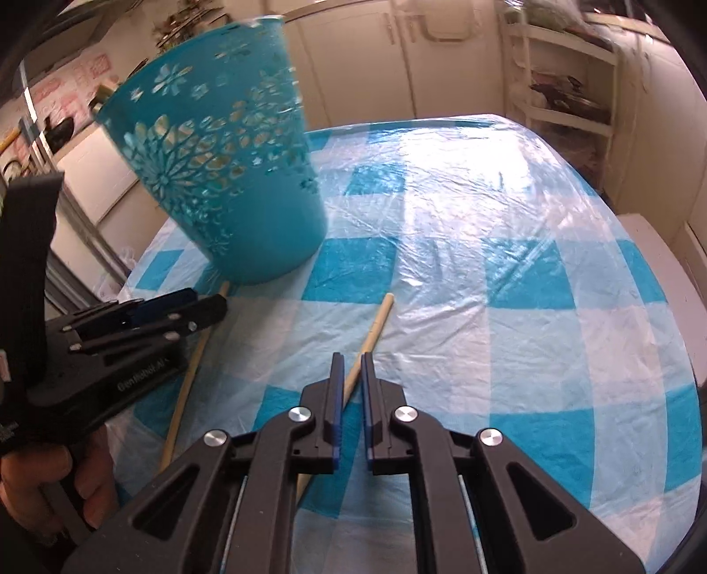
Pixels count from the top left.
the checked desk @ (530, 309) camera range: 12.4 cm.
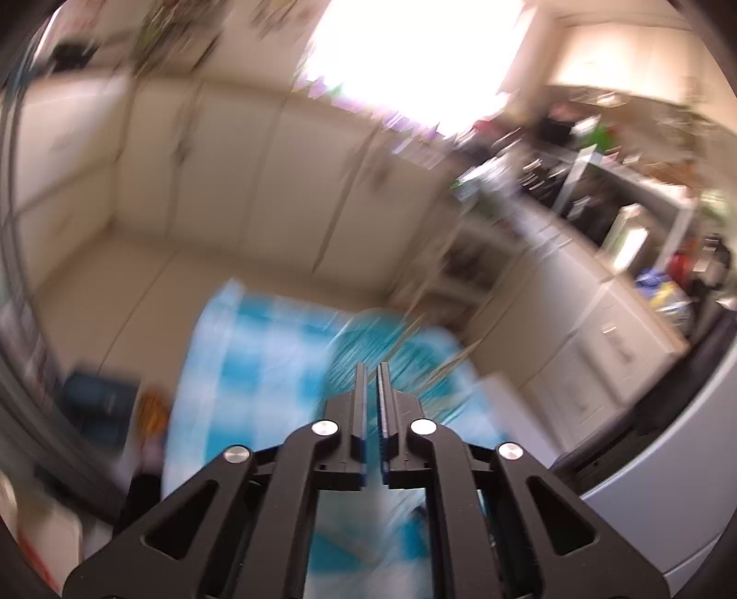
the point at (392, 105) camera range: 135.0 cm.
